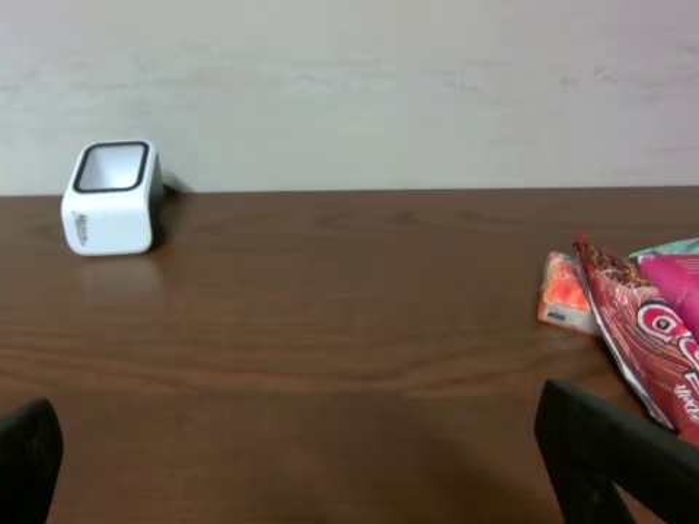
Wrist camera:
What side-to-side motion aligns the claw with the packet at (658, 355)? (Unit: cm) Round it. -> right: 24
